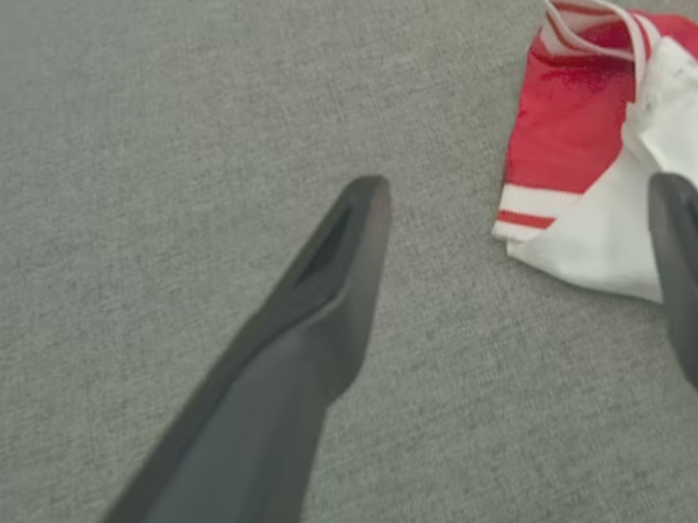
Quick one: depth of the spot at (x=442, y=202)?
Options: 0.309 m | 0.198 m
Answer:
0.198 m
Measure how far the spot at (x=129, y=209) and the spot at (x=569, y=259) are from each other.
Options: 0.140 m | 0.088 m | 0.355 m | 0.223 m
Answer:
0.140 m
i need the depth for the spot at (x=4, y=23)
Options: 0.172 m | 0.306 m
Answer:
0.306 m
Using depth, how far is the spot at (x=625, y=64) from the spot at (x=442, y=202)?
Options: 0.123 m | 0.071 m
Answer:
0.071 m
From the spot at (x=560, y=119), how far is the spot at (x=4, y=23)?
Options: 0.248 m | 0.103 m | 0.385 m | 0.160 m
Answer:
0.248 m
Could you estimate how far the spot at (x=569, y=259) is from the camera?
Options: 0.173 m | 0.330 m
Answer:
0.173 m
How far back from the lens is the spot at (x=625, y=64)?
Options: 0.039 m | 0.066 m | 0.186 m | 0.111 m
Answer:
0.186 m
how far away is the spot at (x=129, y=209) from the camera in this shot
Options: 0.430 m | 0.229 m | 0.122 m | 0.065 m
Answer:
0.229 m
